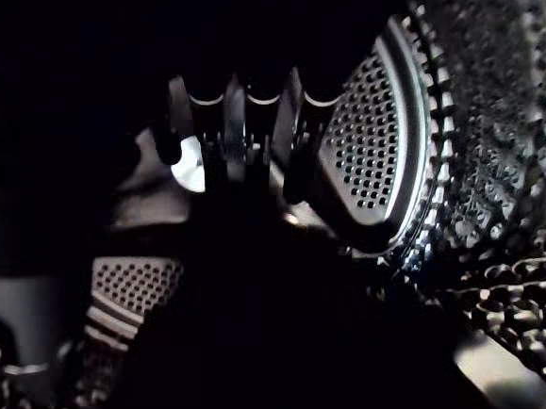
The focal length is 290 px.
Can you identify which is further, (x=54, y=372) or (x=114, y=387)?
(x=54, y=372)

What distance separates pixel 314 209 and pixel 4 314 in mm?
120

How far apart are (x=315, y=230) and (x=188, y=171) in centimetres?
6.6

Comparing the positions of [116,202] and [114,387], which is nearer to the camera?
[114,387]

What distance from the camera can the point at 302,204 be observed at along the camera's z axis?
0.142 m

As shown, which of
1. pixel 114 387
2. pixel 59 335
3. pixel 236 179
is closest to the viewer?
pixel 114 387

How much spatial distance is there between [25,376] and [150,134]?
0.308 ft

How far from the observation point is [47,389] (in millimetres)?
89

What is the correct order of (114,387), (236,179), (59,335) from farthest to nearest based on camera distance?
(236,179) > (59,335) > (114,387)

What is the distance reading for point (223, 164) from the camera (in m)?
0.115

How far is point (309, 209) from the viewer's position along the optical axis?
0.144m

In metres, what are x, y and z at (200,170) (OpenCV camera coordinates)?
(-0.033, -0.016, 0.134)

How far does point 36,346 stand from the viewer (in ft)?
0.255

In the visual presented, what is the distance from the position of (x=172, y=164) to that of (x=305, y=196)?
0.204 ft

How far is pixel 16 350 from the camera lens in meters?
0.076

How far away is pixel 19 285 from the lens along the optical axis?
0.223 feet

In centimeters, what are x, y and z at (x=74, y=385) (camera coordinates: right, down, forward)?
(-7.1, 6.4, 9.6)

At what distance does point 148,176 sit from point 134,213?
18mm

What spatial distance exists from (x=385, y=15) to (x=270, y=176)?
0.071 m

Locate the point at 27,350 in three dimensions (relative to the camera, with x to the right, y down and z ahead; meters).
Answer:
(-0.070, 0.041, 0.077)

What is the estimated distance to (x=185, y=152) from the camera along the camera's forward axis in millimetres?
131

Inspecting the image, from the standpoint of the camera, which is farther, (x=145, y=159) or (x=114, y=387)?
(x=145, y=159)

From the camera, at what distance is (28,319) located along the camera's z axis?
7.3 cm
